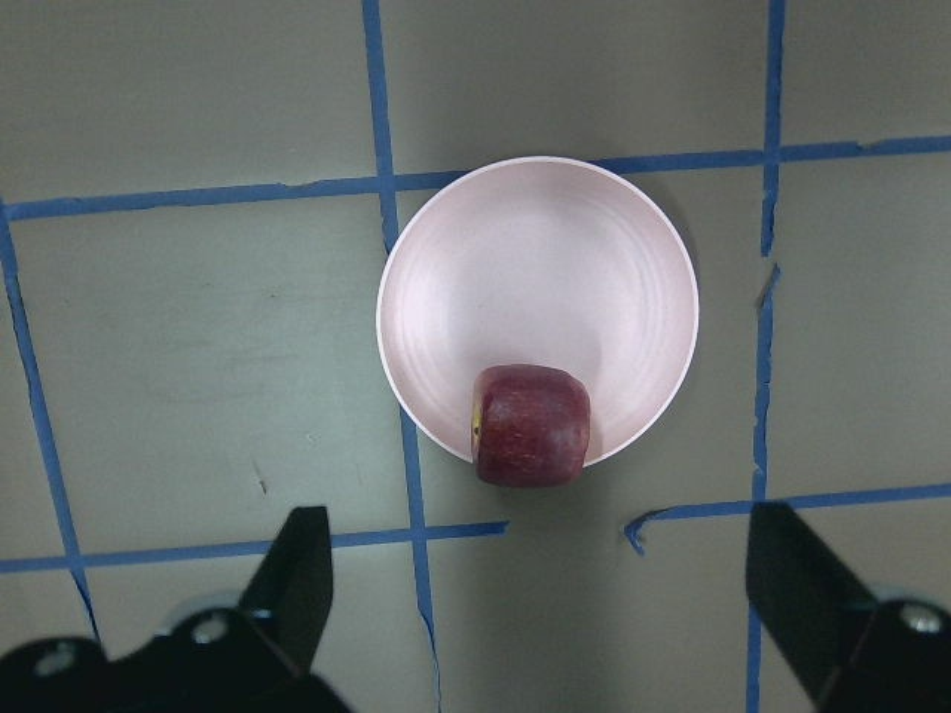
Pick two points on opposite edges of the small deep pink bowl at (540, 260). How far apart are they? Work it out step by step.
Physical span ~ 19.7 cm
Opposite edges: (378, 303), (697, 315)
Span in the image = sqrt((697 - 378)**2 + (315 - 303)**2) = 319 px
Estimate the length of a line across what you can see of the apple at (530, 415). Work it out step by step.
Physical span ~ 7.1 cm
Opposite edges: (530, 364), (530, 486)
Span in the image = 486 - 364 = 122 px
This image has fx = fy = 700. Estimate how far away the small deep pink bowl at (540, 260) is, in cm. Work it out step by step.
Distance from the camera = focal length * physical span / span in the image = 700 * 19.7 / 319 = 43.2 cm
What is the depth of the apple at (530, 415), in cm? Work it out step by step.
Distance from the camera = focal length * physical span / span in the image = 700 * 7.1 / 122 = 40.7 cm
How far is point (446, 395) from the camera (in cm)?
45.6
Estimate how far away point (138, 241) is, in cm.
43.5
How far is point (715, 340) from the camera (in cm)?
46.2
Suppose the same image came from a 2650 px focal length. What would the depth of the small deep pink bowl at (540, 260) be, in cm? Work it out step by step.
Distance from the camera = focal length * physical span / span in the image = 2650 * 19.7 / 319 = 163.7 cm
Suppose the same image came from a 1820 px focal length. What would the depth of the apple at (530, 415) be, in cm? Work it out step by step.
Distance from the camera = focal length * physical span / span in the image = 1820 * 7.1 / 122 = 105.9 cm
